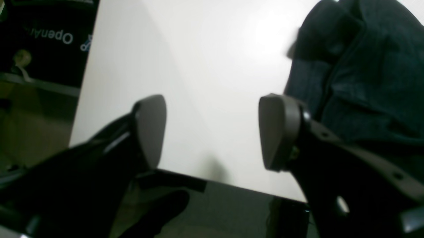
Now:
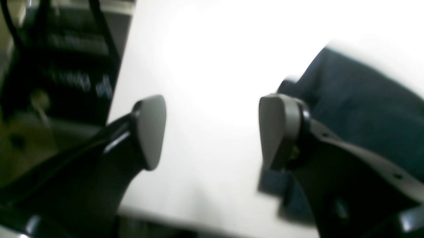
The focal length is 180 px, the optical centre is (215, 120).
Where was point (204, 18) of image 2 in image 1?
out of view
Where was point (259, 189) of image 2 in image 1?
hidden
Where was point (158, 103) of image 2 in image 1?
on the gripper
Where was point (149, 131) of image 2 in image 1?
on the gripper
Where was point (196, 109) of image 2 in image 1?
[210, 36]
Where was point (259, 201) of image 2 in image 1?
hidden
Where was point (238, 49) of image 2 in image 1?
out of view
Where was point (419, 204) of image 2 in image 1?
on the gripper
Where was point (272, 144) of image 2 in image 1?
on the gripper
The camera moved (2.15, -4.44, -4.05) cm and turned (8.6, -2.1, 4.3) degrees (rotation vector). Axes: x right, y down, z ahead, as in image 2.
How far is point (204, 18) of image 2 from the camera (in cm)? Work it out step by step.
In image 1: out of view, so can't triangulate
Estimated depth ≈ 25.7 cm
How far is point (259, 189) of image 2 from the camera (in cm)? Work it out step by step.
In image 1: hidden, so can't triangulate
Estimated depth ≈ 21.4 cm
